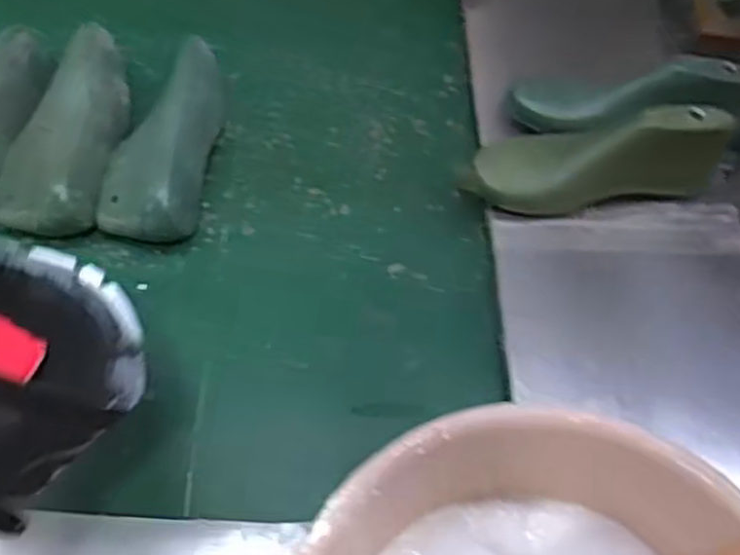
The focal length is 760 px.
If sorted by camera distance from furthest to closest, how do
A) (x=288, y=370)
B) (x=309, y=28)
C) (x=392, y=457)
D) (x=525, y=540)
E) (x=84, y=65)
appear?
(x=309, y=28), (x=84, y=65), (x=288, y=370), (x=525, y=540), (x=392, y=457)

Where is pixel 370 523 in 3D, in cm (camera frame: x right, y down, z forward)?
(0.0, 14.7, 45.8)

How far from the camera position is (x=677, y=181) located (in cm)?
70.0

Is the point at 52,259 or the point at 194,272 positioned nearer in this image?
the point at 52,259

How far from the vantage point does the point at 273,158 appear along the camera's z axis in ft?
2.574

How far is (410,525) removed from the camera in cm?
50.0

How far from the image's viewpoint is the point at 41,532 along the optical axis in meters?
0.557

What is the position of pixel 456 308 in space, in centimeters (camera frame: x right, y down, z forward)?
(7.8, 2.7, 68.0)

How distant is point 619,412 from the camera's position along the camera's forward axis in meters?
0.603

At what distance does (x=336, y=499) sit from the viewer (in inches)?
17.04

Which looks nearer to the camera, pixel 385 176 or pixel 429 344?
pixel 429 344

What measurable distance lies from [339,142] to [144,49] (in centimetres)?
25.5

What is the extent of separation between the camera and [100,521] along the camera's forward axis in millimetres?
559

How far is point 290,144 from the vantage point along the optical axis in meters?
0.794

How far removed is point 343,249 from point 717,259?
34.5 cm

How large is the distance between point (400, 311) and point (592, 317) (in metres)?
0.170

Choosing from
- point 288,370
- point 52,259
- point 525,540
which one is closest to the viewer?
point 525,540

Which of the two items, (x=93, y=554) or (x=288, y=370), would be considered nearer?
(x=93, y=554)

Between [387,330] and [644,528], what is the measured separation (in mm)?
280

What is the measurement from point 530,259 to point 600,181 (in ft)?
0.316

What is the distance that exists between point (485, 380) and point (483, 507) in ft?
0.434

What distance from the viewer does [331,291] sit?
2.321ft

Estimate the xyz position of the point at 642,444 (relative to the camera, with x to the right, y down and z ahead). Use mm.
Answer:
(167, 102, 464)
